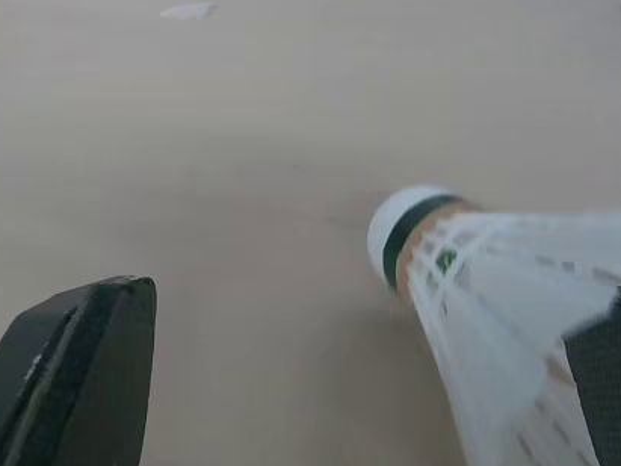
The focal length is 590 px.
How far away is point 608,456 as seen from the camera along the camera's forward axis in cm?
8.4

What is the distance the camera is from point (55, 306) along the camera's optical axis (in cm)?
7.5

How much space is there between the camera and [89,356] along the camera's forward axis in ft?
0.220

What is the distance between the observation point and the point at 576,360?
0.298 feet

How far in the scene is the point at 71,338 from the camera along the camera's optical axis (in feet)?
0.222

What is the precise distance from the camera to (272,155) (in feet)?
0.580

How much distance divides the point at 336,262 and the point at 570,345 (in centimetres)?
6.2

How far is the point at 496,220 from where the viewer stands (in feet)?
0.363

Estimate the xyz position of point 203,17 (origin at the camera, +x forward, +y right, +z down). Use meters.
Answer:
(0.259, -0.047, -0.095)

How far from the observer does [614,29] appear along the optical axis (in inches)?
7.48

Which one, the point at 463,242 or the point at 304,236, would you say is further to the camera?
the point at 304,236

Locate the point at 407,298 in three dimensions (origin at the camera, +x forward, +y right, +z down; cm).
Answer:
(12.9, 2.1, 1.4)

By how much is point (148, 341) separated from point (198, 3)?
0.216m

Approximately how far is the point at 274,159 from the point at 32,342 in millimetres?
115

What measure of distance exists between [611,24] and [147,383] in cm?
18.3

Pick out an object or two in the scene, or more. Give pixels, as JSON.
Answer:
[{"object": "white shuttlecock", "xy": [488, 329]}]
